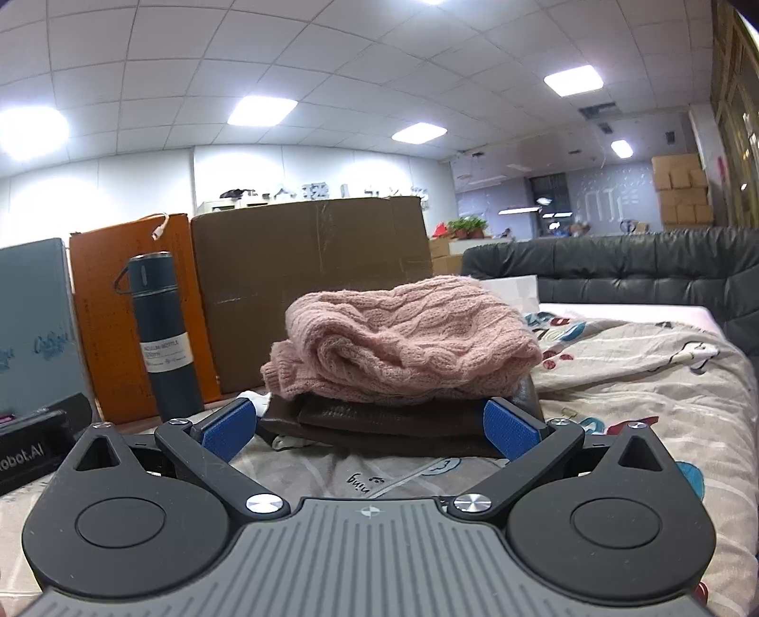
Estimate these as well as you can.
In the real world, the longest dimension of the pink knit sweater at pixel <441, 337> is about 21.1cm.
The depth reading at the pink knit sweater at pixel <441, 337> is 28.1cm.
